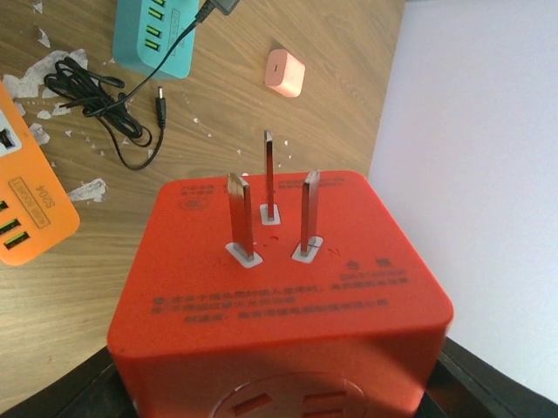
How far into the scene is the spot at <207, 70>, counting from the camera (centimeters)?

Approximately 32.9 centimeters.

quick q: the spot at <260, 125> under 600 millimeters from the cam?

Yes.

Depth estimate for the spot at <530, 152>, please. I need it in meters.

Approximately 0.639 meters.

